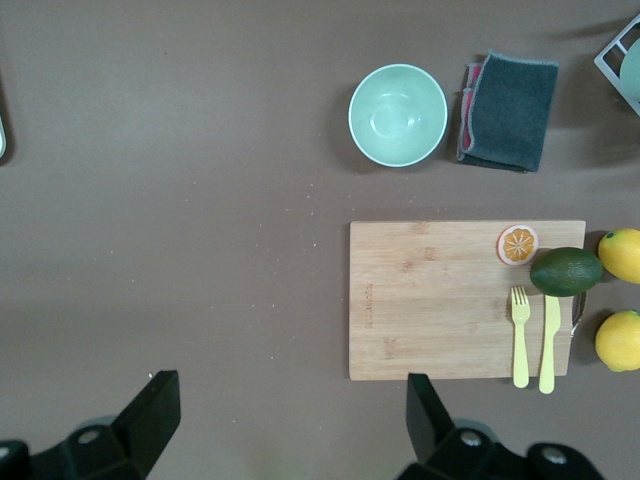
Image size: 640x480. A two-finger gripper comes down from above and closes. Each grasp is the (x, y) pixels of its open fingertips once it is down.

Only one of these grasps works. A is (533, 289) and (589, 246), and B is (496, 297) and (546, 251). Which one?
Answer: A

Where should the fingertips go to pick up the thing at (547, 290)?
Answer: [[537, 293], [589, 247]]

